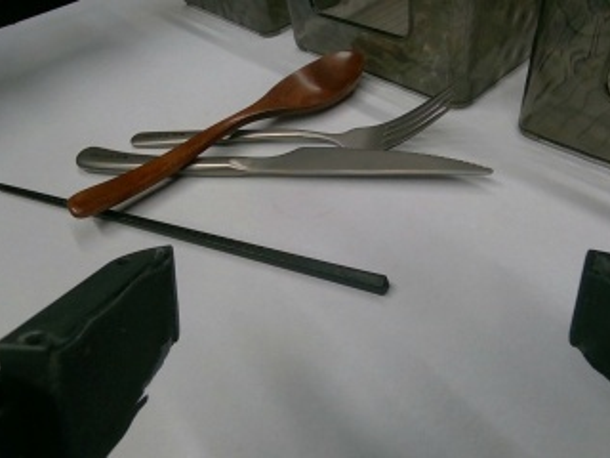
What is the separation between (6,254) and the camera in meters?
0.217

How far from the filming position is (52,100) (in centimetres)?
32.9

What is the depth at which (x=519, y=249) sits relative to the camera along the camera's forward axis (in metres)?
0.155

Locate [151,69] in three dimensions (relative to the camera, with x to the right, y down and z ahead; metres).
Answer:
(-0.119, -0.125, 0.331)

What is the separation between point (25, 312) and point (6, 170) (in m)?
0.129

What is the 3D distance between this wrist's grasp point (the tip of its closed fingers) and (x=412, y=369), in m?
0.049

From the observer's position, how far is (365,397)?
0.430 feet

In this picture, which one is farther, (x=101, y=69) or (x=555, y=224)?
(x=101, y=69)

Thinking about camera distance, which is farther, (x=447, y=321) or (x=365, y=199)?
(x=365, y=199)

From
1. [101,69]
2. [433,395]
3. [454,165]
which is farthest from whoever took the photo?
[101,69]

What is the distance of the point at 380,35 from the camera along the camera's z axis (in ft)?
0.760

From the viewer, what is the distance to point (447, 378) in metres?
0.129

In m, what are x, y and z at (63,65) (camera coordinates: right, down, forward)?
(-0.208, -0.142, 0.371)

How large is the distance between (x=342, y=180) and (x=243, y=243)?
0.057 meters

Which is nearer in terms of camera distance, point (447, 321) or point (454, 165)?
point (447, 321)

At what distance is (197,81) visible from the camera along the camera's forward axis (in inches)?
11.94

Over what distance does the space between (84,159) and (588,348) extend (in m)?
0.263

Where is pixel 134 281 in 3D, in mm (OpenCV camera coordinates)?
(-28, 9, 69)

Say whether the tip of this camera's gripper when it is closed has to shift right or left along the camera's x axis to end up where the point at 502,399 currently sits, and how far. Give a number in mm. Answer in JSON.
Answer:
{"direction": "right", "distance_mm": 44}

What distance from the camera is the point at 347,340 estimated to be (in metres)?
0.146

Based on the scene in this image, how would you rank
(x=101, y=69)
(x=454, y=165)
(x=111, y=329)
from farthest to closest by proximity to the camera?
1. (x=101, y=69)
2. (x=454, y=165)
3. (x=111, y=329)

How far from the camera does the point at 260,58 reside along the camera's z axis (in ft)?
1.008

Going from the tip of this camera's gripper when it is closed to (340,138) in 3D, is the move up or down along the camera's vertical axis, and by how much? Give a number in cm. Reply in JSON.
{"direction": "up", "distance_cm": 5.5}

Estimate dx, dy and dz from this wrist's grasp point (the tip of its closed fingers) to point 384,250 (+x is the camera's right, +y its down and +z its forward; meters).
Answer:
(0.016, 0.002, 0.056)

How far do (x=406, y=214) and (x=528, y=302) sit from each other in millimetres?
60

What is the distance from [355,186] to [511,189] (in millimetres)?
69

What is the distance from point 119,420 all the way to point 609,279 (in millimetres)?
85
